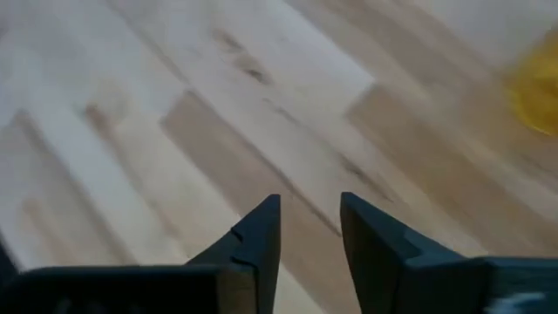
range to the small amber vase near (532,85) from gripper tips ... 16 cm.
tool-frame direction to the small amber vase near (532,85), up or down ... Up.
